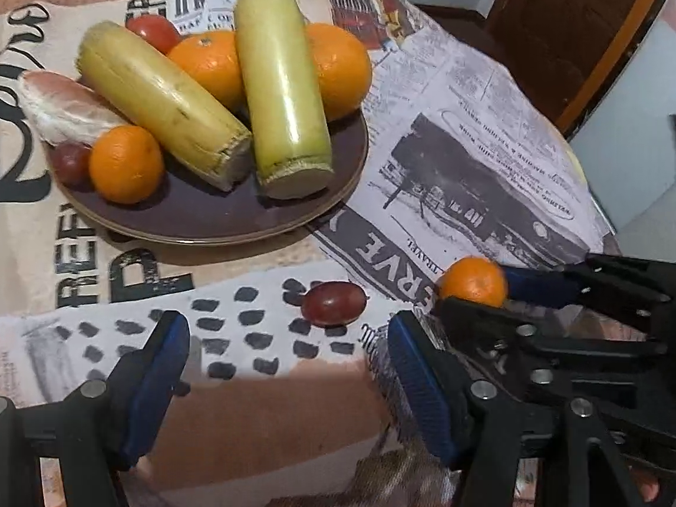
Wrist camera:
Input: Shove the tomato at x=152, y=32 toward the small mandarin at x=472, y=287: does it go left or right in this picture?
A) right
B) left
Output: A) right
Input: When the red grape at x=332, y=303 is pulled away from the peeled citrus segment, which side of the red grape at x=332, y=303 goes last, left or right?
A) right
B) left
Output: B) left
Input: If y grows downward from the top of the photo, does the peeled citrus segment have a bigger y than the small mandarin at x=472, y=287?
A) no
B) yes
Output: A) no
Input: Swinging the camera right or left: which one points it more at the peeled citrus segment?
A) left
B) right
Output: A) left
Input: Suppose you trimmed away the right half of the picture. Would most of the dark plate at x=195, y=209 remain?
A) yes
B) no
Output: A) yes
